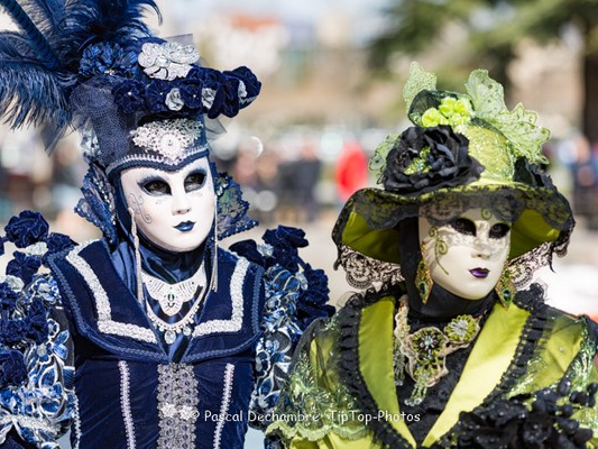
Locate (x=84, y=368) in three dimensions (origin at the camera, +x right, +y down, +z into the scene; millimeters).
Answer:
(-648, 436, 4468)

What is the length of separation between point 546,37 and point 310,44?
44203 millimetres

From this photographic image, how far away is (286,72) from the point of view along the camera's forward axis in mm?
58628

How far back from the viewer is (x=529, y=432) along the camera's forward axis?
3.47 metres

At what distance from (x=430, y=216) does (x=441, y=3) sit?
18.0 metres

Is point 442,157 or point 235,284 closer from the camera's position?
point 442,157

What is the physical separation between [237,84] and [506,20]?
16.9 m

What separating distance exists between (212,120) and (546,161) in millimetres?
1182

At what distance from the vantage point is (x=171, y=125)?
4.52 m

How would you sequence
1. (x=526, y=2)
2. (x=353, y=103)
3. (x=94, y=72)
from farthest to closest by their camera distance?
(x=353, y=103)
(x=526, y=2)
(x=94, y=72)

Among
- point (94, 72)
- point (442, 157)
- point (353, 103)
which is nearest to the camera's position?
point (442, 157)

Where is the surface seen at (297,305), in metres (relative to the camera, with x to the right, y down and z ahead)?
(0.00, 0.26, 4.70)

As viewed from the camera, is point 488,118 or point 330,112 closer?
point 488,118

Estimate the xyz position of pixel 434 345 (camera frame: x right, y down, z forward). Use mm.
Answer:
(355, 315, 3854)

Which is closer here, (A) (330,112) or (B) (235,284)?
(B) (235,284)

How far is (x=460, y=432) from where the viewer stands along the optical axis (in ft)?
11.9

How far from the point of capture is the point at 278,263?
4.82m

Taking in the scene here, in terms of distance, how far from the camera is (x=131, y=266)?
457cm

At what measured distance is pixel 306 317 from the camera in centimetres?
471

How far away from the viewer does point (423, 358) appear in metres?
3.87

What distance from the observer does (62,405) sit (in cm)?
441

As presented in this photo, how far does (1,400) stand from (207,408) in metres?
0.62

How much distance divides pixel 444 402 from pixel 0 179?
16057mm
